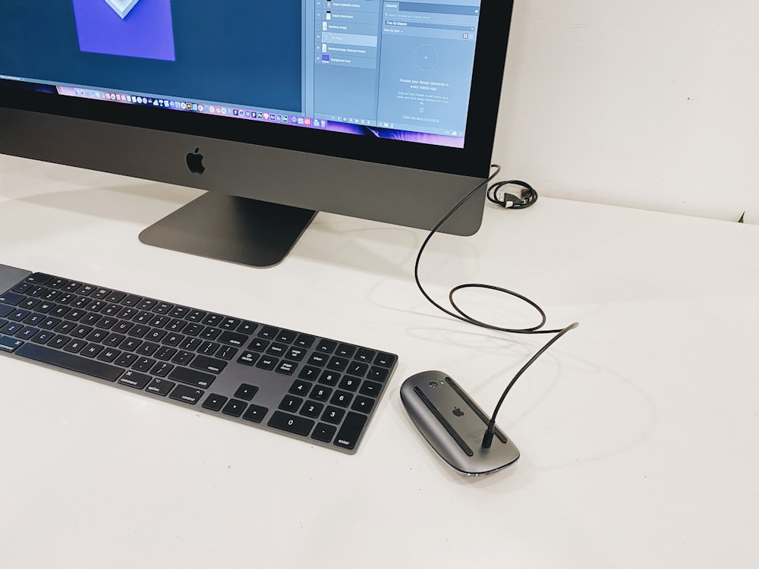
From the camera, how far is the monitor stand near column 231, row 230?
Maybe 92.6 cm.
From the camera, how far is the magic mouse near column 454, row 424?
Maybe 66.0 cm.
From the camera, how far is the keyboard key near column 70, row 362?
Maybe 71.1 cm.
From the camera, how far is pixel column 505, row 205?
Maybe 103.1 cm.
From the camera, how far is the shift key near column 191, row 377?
Maybe 70.0 cm.
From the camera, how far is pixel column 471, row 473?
Maybe 62.5 cm.
